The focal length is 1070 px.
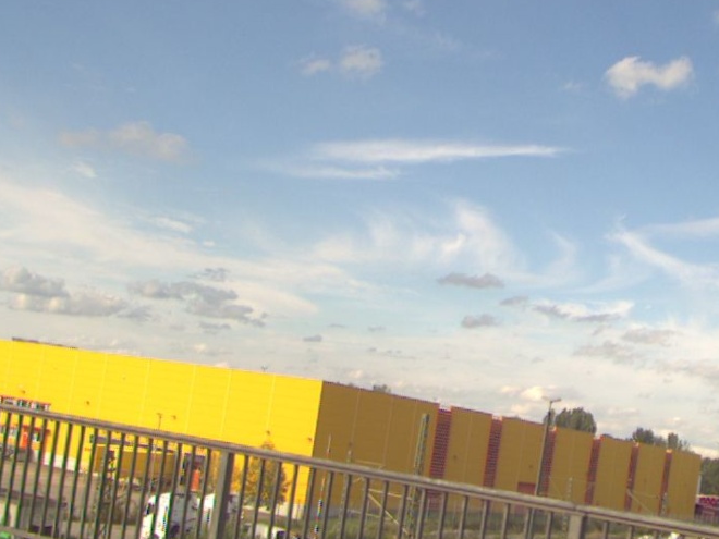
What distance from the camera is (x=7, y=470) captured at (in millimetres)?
8108

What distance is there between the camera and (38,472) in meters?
7.79

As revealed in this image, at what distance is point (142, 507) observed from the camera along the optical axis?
709 cm

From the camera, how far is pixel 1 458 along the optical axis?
8.22 m

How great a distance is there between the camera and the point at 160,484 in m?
7.09

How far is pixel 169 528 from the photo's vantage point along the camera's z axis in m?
6.99

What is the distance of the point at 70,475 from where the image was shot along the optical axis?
7808 millimetres
